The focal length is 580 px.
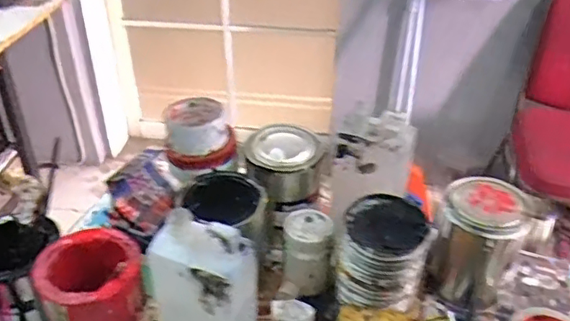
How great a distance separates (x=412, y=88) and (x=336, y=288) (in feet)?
5.005

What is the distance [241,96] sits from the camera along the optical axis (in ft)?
8.064

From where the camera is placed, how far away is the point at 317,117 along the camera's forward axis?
238.2 centimetres

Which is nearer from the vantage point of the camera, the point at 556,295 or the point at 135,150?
the point at 556,295

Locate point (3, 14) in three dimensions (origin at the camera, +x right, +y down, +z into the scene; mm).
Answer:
(-833, -433, 1703)

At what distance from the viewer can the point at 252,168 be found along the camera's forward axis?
0.770 meters

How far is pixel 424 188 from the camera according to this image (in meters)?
2.212

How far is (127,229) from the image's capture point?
69.4 centimetres

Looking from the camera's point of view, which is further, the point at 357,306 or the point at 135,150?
the point at 135,150

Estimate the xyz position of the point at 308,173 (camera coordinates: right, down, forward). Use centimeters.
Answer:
(3.1, 1.7, 76.1)

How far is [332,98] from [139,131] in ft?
2.906

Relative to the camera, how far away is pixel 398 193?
753 mm

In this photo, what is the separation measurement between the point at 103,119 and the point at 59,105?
0.224 m

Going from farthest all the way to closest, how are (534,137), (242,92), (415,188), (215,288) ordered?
1. (242,92)
2. (415,188)
3. (534,137)
4. (215,288)

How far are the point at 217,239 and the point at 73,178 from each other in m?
1.982

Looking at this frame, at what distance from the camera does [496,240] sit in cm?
70.3

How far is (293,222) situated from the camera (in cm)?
74.7

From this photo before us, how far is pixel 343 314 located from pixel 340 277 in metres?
0.045

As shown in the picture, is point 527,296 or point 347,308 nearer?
point 347,308

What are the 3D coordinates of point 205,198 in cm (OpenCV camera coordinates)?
(-10.9, 5.2, 79.0)

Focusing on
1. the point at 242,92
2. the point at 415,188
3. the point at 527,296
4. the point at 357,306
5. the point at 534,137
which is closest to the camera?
the point at 357,306

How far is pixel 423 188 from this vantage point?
2.219 metres

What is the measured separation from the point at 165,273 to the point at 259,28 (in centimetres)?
175.9
